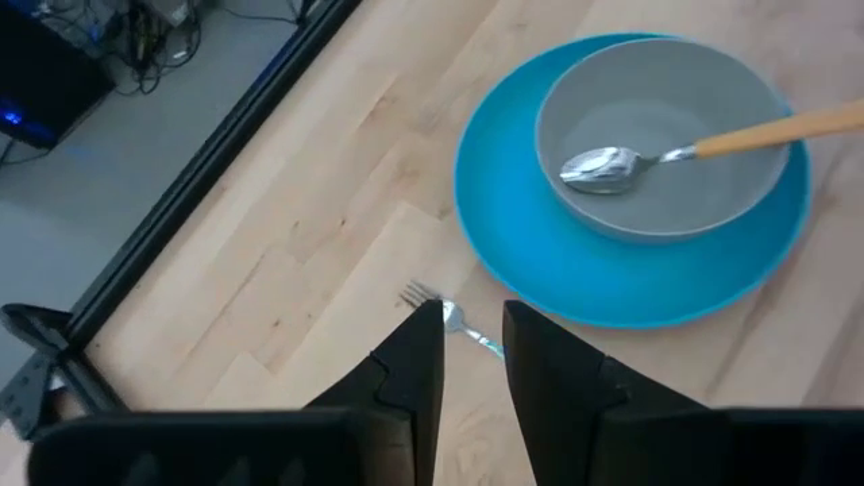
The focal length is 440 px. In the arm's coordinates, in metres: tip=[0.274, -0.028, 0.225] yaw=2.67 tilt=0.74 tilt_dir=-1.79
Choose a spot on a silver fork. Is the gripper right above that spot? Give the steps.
Silver fork: pixel (454, 312)
Where the gripper would land: (522, 380)
Offset right in the image ≈ -0.051 m
Offset up in the image ≈ 0.054 m
Image right, in the arm's axes = (cos(yaw), sin(yaw)) = (cos(2.67), sin(2.67)) = (-0.891, 0.454)
Image up, in the arm's axes = (-sin(yaw), cos(yaw)) = (-0.454, -0.891)
Move = offset right × image right + offset up × image up = -0.051 × (-0.891, 0.454) + 0.054 × (-0.454, -0.891) = (0.021, -0.071) m
Goal = tip + move = (0.274, -0.028) + (0.021, -0.071) = (0.295, -0.099) m
Length of the move = √(0.021² + (-0.071)²) = 0.074 m
Lined up (within 0.02 m)? 0.074 ≥ 0.02, so no
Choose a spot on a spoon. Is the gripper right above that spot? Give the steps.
Spoon: pixel (604, 170)
Where the gripper would land: (522, 380)
Offset right in the image ≈ 0.075 m
Offset up in the image ≈ 0.156 m
Image right, in the arm's axes = (cos(yaw), sin(yaw)) = (cos(2.67), sin(2.67)) = (-0.891, 0.454)
Image up, in the arm's axes = (-sin(yaw), cos(yaw)) = (-0.454, -0.891)
Move = offset right × image right + offset up × image up = 0.075 × (-0.891, 0.454) + 0.156 × (-0.454, -0.891) = (-0.138, -0.105) m
Goal = tip + move = (0.274, -0.028) + (-0.138, -0.105) = (0.136, -0.133) m
Length of the move = √((-0.138)² + (-0.105)²) = 0.173 m
Lined up (within 0.02 m)? 0.173 ≥ 0.02, so no
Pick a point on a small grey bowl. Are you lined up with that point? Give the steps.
Small grey bowl: pixel (655, 93)
Where the gripper would land: (522, 380)
Offset right in the image ≈ 0.120 m
Offset up in the image ≈ 0.210 m
Image right, in the arm's axes = (cos(yaw), sin(yaw)) = (cos(2.67), sin(2.67)) = (-0.891, 0.454)
Image up, in the arm's axes = (-sin(yaw), cos(yaw)) = (-0.454, -0.891)
Move = offset right × image right + offset up × image up = 0.120 × (-0.891, 0.454) + 0.210 × (-0.454, -0.891) = (-0.202, -0.133) m
Goal = tip + move = (0.274, -0.028) + (-0.202, -0.133) = (0.072, -0.161) m
Length of the move = √((-0.202)² + (-0.133)²) = 0.242 m
Lined up (within 0.02 m)? 0.242 ≥ 0.02, so no
